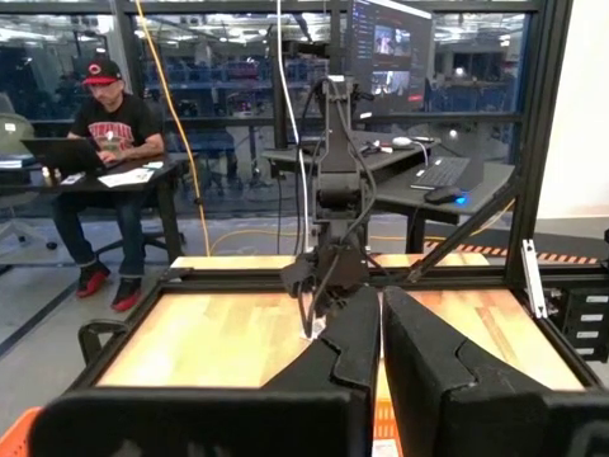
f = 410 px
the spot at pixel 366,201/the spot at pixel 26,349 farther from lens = the spot at pixel 26,349
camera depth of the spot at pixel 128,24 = 316 centimeters
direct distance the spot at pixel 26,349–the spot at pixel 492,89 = 366 centimeters
